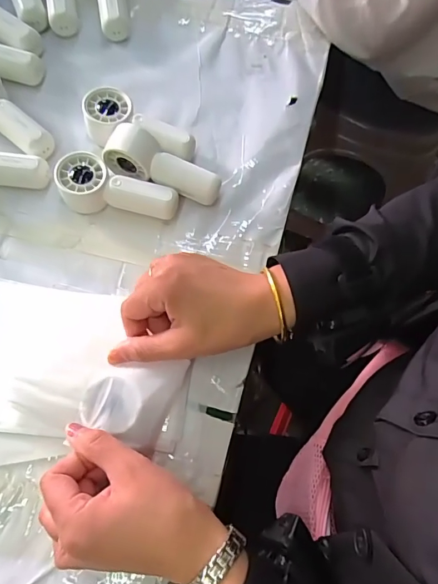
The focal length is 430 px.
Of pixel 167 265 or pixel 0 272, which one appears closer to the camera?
pixel 167 265

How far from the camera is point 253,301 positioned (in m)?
0.319

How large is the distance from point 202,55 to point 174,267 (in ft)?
0.966

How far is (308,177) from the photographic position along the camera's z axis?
1241mm

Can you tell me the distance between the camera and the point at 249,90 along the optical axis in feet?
1.566

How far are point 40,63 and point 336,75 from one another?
19.39 inches

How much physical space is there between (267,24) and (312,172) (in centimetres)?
76.7

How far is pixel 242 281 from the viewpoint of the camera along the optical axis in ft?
1.084

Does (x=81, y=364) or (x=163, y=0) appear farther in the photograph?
(x=163, y=0)

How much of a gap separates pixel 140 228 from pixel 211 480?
236 mm

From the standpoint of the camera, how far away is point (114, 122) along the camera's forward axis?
16.47 inches

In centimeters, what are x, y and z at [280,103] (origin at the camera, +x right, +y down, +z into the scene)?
(6.6, -19.9, 46.8)

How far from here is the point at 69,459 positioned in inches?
11.82

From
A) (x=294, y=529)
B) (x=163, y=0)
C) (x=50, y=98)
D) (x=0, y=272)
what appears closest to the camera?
(x=294, y=529)

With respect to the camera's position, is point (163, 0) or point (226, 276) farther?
point (163, 0)

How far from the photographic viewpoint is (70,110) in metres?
0.458

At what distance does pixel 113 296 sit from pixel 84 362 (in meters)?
0.071

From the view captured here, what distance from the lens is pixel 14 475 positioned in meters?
0.341

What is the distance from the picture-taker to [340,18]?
0.469 m

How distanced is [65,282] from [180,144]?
16.9 cm

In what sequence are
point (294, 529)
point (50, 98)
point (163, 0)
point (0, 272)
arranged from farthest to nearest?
point (163, 0)
point (50, 98)
point (0, 272)
point (294, 529)

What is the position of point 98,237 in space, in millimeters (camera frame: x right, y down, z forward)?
(-114, -51, 411)

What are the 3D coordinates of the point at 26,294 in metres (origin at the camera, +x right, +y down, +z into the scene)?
(-0.173, 0.003, 0.389)
